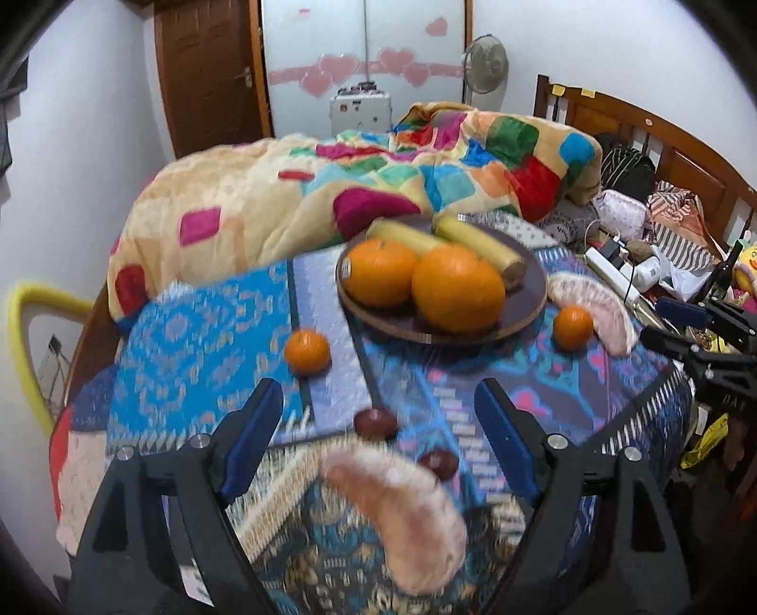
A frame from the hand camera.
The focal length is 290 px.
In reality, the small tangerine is 3.5 centimetres wide.
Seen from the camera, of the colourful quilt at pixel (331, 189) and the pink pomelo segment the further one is the colourful quilt.
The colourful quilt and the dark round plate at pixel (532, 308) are 37.7 centimetres apart.
